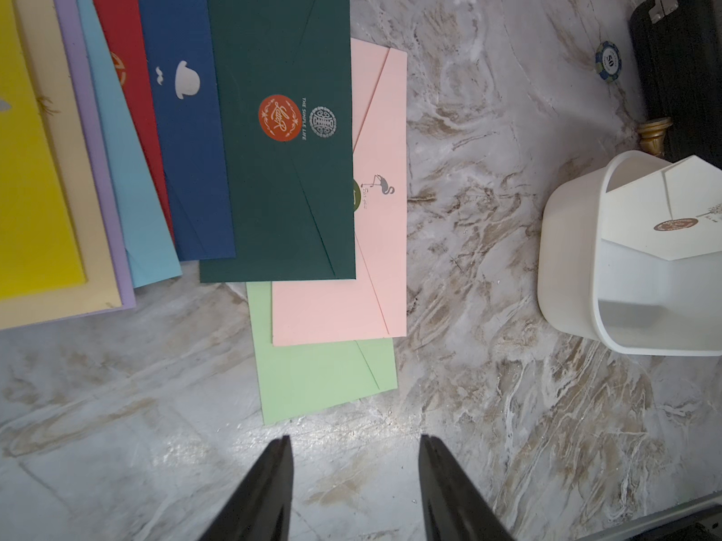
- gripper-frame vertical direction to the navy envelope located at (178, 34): up
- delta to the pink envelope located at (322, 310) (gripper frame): left by 2.7 centimetres, down by 3.9 centimetres, forward by 13.7 centimetres
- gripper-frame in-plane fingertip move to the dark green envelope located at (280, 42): left by 5.6 centimetres, up by 13.2 centimetres
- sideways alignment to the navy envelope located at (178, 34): left by 11.6 centimetres
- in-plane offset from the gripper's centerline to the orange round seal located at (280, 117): left by 5.6 centimetres, up by 8.7 centimetres
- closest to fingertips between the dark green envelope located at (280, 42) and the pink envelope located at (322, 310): the pink envelope
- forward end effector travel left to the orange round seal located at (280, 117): 18.3 centimetres
